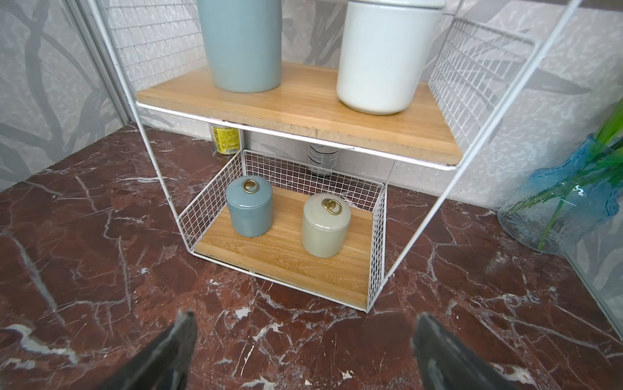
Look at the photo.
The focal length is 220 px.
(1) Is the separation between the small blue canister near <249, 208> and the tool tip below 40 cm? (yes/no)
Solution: yes
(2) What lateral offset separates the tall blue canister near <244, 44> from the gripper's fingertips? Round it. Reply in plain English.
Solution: 6 cm left to line up with the tall blue canister near <244, 44>.
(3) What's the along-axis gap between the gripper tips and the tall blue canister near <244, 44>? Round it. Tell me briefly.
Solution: Looks like 18 cm.
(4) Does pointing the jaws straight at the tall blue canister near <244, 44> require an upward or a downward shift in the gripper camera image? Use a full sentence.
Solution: Go up to aim at the tall blue canister near <244, 44>.
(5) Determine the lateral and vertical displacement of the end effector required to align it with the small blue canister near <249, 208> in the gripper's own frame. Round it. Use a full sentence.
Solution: It's 9 cm left and 8 cm down in the gripper's frame.
